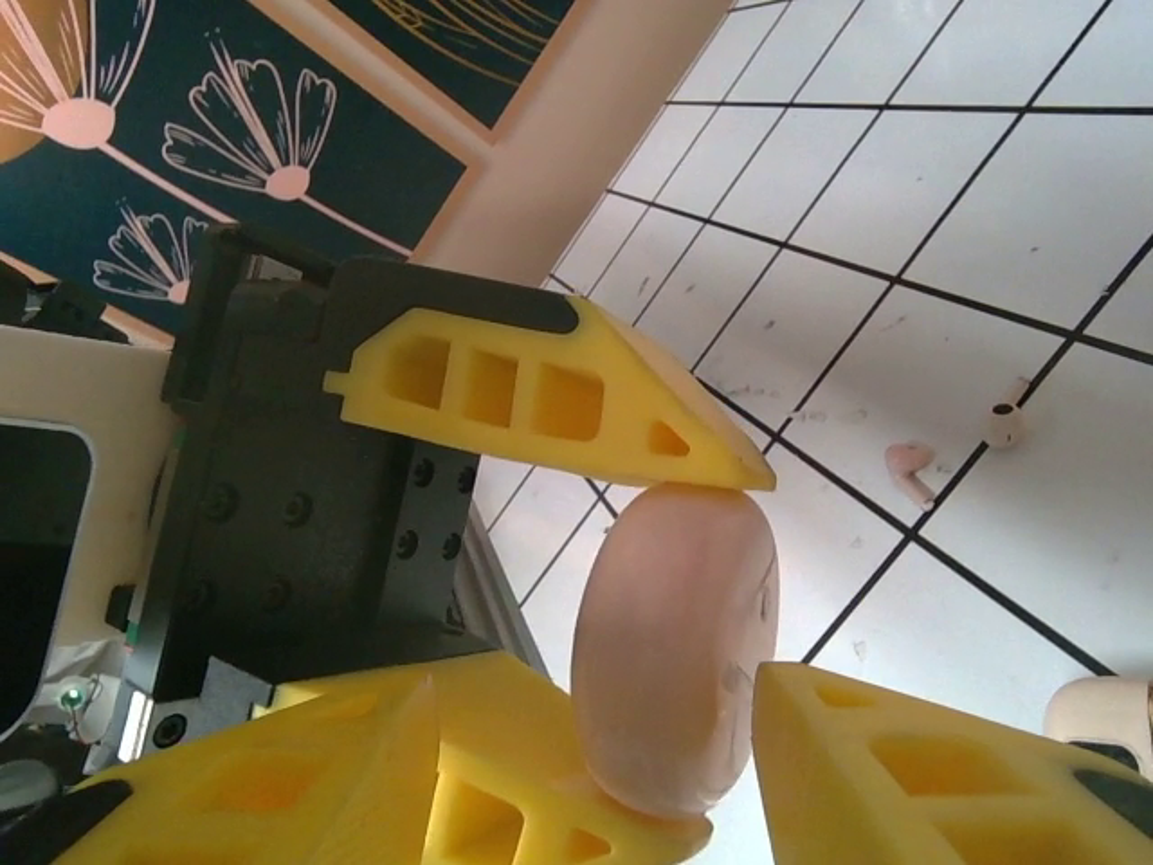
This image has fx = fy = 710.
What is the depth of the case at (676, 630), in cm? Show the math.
Real size: about 4.4 cm
Edge pixels: (650, 815), (697, 489)
Size in the image = sqrt((697 - 650)^2 + (815 - 489)^2) = 329 px
Distance = focal length * real size / size in the image = 710 * 4.4 / 329 = 9.5 cm
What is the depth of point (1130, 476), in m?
0.242
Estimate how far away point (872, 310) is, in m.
0.367
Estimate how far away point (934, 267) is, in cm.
34.8
